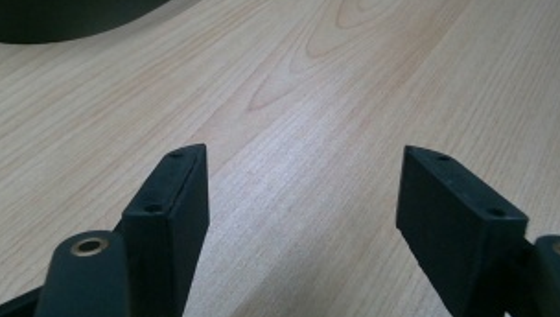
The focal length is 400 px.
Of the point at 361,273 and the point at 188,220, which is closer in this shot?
the point at 188,220

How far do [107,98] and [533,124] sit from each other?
0.18 metres

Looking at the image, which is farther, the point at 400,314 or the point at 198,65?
the point at 198,65

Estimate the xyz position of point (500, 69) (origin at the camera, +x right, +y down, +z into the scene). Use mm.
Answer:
(105, -43, 193)

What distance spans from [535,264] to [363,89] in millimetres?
126

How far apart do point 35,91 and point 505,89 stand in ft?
0.71

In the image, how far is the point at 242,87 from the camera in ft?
0.60

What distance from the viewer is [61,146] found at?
0.522 ft

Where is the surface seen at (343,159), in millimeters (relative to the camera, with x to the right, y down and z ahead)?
(25, 0, 158)

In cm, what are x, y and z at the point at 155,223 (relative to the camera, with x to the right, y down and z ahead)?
(-2.2, 1.1, 6.9)

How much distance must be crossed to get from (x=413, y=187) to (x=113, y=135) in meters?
0.12

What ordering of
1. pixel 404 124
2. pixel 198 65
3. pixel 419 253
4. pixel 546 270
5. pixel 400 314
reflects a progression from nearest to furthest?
pixel 546 270
pixel 419 253
pixel 400 314
pixel 404 124
pixel 198 65

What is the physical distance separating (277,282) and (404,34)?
0.486 ft

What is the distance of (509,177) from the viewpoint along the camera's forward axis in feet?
0.51

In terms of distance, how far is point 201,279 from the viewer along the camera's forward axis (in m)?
0.13

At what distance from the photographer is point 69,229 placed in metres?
0.14

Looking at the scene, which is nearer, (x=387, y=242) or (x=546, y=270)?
(x=546, y=270)

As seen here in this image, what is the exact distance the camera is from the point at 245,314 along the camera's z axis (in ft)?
0.39

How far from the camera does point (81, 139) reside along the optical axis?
0.16 meters

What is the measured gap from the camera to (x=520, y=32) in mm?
212

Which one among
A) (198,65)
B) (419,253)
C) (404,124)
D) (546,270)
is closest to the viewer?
(546,270)

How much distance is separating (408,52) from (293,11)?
0.217 feet

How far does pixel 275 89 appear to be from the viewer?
0.18m
